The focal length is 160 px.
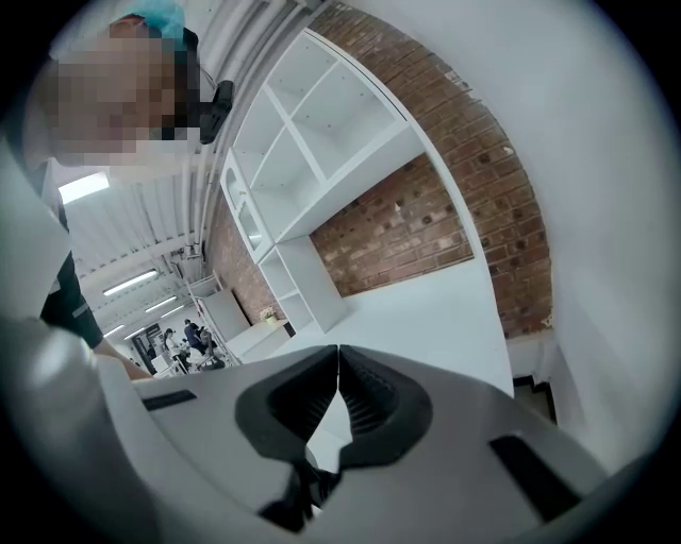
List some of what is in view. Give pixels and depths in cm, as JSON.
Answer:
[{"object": "brick wall", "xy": [468, 159], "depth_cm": 43.1}]

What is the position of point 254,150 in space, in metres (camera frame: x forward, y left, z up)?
(0.770, 0.525, 0.721)

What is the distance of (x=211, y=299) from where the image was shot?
2.15 m

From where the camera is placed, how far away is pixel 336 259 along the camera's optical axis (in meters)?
0.96

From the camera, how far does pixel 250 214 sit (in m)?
0.77

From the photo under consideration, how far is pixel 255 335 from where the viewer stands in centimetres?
151.3

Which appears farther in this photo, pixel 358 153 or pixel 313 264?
pixel 313 264

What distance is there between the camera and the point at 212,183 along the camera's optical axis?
56.13 inches

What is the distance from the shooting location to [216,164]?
4.075ft

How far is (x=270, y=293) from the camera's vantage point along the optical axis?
1.64 m

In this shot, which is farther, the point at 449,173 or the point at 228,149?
the point at 228,149

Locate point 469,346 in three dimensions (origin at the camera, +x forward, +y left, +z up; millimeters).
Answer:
(287, -292, -178)

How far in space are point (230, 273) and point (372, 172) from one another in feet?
8.67

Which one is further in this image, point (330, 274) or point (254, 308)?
point (254, 308)

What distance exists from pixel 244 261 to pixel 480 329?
213.2 centimetres

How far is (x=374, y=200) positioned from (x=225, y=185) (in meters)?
0.94

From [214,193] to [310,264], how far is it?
1.93 m

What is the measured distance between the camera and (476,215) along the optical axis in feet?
1.61
